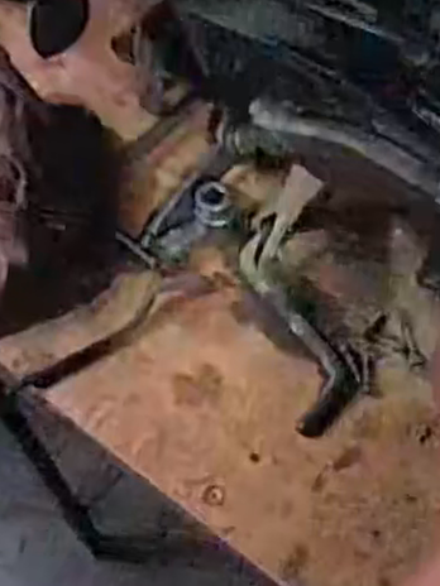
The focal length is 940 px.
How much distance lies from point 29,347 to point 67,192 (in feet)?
0.432

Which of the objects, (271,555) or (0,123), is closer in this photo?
(271,555)

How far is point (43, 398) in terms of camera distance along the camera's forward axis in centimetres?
67.5

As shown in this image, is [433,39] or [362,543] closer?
[433,39]

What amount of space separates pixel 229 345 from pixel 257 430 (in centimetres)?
7.0

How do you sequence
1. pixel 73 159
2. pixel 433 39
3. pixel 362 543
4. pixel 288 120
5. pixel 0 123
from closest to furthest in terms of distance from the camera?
pixel 433 39 < pixel 288 120 < pixel 362 543 < pixel 0 123 < pixel 73 159

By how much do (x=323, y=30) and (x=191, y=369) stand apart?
33.9 cm

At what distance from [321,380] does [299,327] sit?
4.6cm

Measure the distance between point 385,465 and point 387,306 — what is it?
0.124m

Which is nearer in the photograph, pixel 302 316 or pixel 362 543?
pixel 362 543

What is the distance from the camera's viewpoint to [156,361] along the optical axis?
689 mm

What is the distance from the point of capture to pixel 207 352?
2.264 feet

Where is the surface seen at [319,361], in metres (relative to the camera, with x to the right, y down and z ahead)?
(0.072, 0.050, 0.675)

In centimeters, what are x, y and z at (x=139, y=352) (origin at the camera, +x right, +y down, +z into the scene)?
(-5.8, 4.4, 69.1)

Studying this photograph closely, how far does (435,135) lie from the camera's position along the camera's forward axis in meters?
0.366

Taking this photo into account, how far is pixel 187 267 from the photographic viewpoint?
0.722 meters

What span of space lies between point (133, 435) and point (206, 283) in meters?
0.131

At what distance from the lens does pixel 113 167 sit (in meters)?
0.774

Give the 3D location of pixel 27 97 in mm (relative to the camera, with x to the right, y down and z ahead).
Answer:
(-144, -147, 721)

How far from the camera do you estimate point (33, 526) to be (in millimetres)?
1376

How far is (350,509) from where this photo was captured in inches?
24.20

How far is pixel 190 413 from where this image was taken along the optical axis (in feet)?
2.186

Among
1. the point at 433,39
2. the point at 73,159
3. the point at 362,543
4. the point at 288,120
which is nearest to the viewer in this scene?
the point at 433,39
